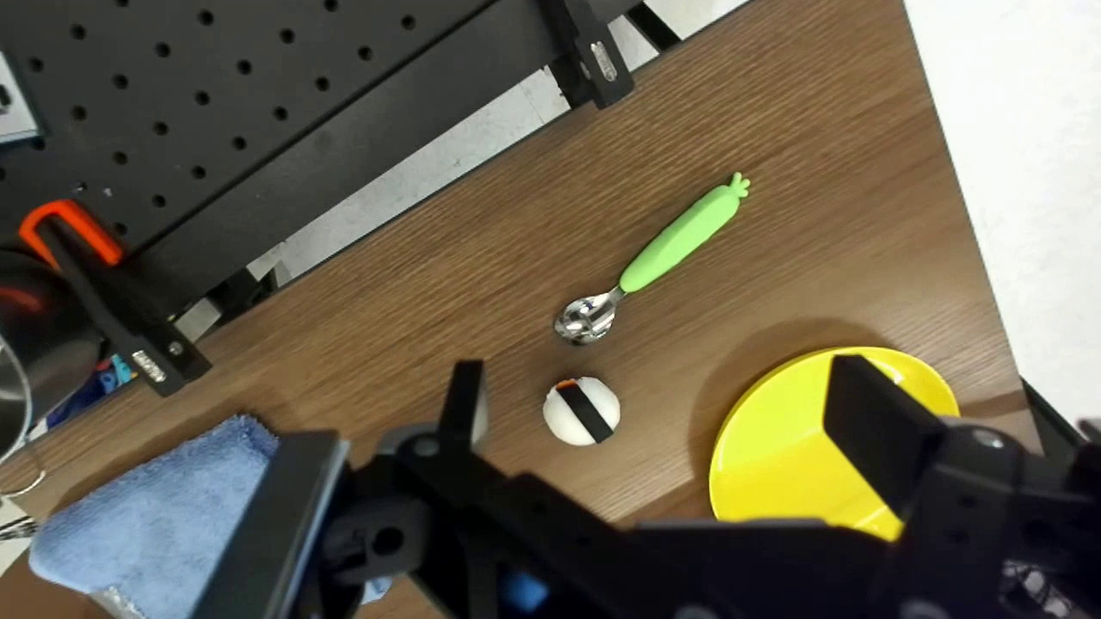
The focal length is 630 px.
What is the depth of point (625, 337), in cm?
42.1
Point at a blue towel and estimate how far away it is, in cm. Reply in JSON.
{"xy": [127, 548], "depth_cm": 42.8}
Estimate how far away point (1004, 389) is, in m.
0.470
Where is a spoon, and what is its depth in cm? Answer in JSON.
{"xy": [582, 323], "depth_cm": 41.0}
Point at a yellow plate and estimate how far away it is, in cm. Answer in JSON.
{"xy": [785, 475], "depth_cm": 46.2}
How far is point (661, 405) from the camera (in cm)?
44.3
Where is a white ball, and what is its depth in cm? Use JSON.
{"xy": [582, 402], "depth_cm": 41.4}
